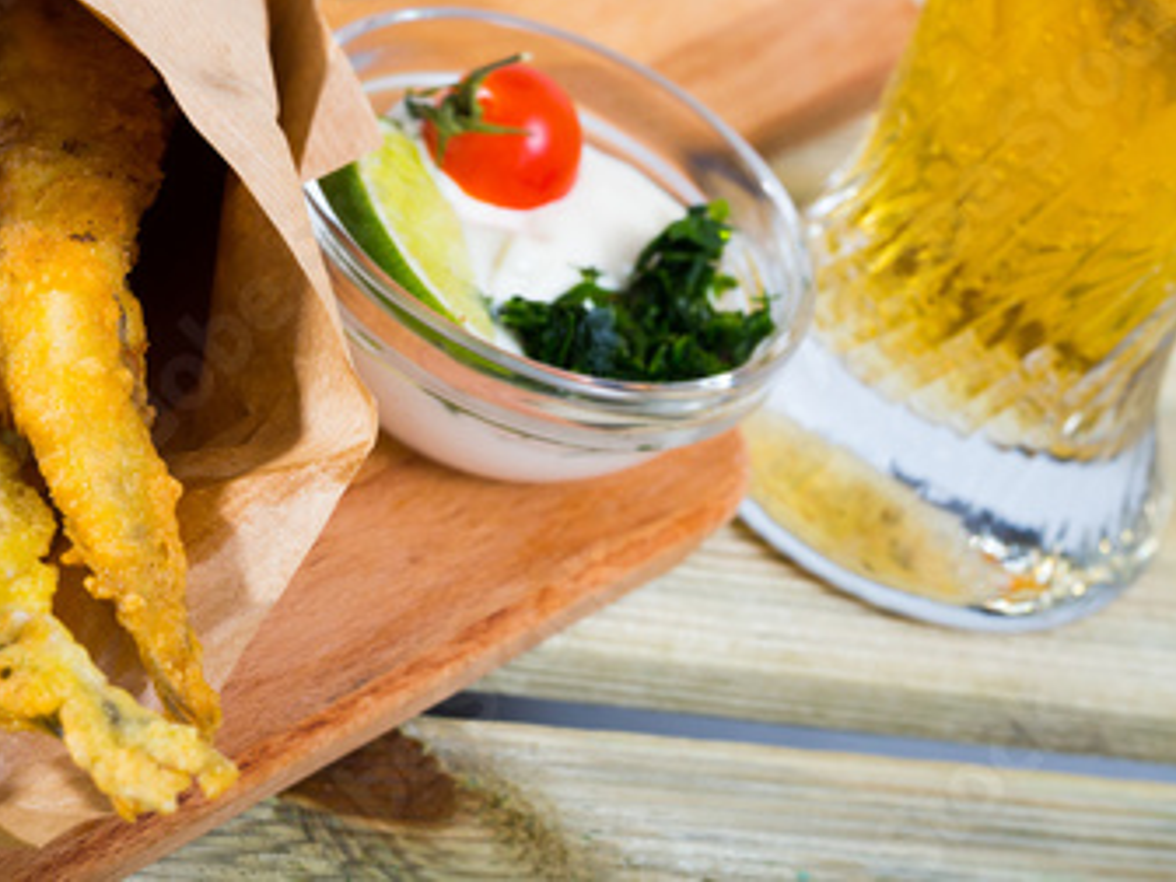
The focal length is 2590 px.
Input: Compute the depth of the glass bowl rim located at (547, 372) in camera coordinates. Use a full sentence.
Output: The estimated depth of the glass bowl rim located at (547, 372) from the camera is 408 millimetres.
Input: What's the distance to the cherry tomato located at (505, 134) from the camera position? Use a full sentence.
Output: The cherry tomato located at (505, 134) appears at a camera distance of 441 millimetres.
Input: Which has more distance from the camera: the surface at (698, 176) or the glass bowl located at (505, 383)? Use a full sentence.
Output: Between the glass bowl located at (505, 383) and the surface at (698, 176), the more distant from the lens is the surface at (698, 176).
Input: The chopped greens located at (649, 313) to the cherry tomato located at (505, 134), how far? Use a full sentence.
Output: The straight-line distance between the chopped greens located at (649, 313) and the cherry tomato located at (505, 134) is 39 millimetres.
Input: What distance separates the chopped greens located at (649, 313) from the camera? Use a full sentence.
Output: Along the camera's viewing axis, the chopped greens located at (649, 313) are 438 millimetres out.
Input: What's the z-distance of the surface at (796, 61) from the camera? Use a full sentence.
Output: The camera's distance to the surface at (796, 61) comes out to 537 millimetres.
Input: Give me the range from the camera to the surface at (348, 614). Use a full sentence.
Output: The depth at the surface at (348, 614) is 409 millimetres.
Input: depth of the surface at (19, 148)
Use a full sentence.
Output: Seen from the camera, the surface at (19, 148) lies at a depth of 385 millimetres.
